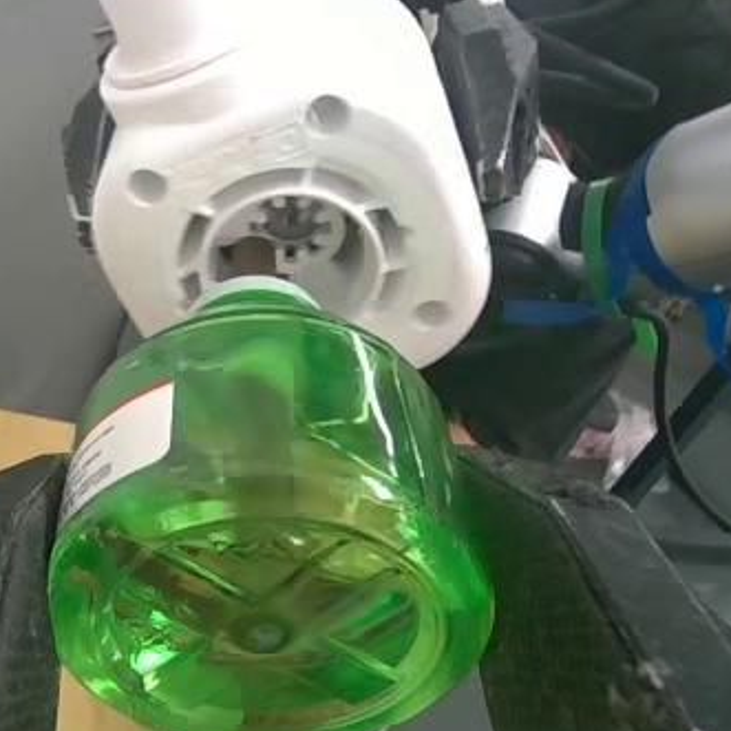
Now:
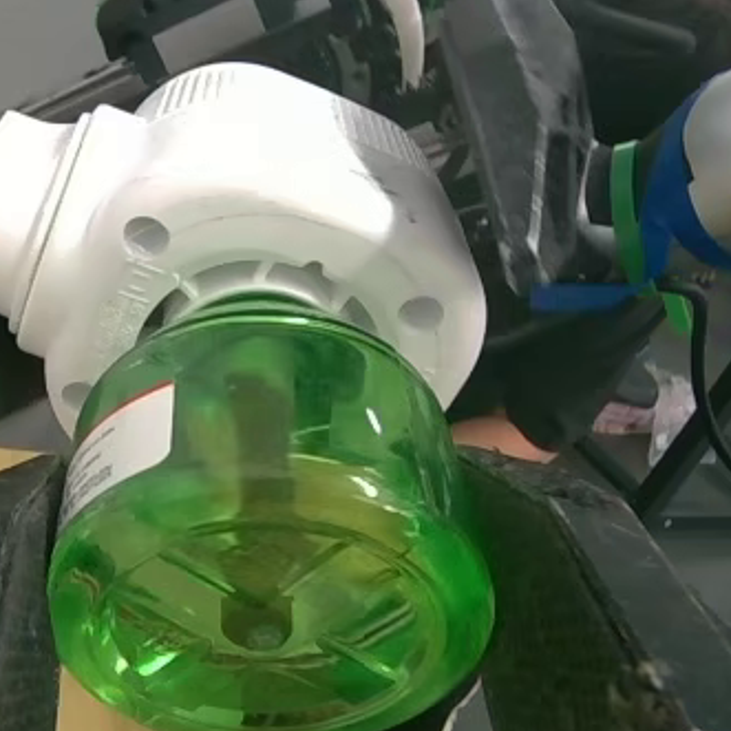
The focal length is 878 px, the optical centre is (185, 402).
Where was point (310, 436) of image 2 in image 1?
moved
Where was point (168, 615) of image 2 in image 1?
moved
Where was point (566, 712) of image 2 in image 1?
on the gripper
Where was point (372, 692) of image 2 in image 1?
on the gripper
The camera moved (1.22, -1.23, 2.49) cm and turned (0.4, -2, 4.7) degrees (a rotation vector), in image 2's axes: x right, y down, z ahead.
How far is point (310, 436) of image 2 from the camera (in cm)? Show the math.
Same point in image 1: it moved, so can't triangulate
Estimated depth ≈ 7.9 cm
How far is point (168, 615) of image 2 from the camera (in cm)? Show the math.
Same point in image 1: it moved, so can't triangulate
Estimated depth ≈ 8.6 cm
